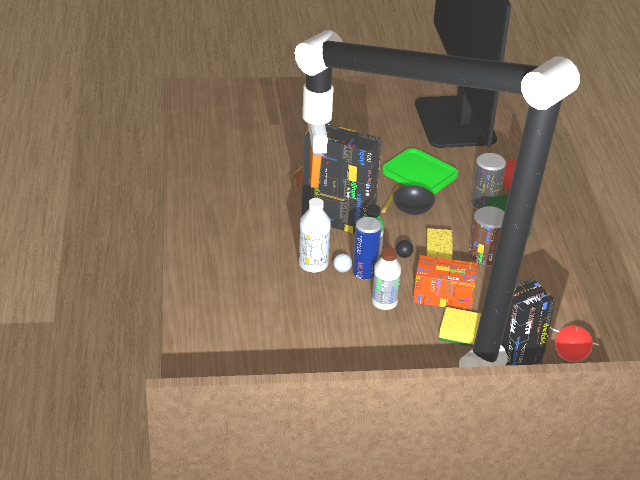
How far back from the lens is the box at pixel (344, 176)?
About 2.72 m.
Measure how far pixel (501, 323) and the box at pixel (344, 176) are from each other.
About 0.60 m.
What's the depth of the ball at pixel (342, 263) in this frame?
About 2.67 m.
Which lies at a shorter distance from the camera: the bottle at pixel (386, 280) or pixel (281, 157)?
The bottle at pixel (386, 280).
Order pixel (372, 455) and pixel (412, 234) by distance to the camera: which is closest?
Pixel (372, 455).
